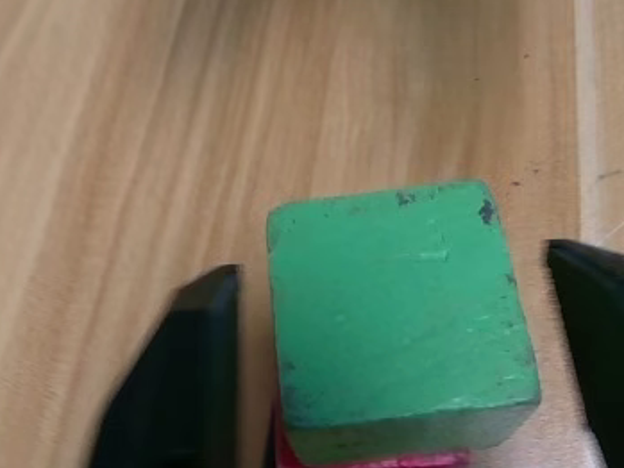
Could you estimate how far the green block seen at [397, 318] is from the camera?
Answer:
5.0 inches.
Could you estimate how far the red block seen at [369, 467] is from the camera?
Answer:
5.8 inches.
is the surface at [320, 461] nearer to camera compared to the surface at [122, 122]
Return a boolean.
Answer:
True
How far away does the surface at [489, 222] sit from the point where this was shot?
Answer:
5.3 inches.
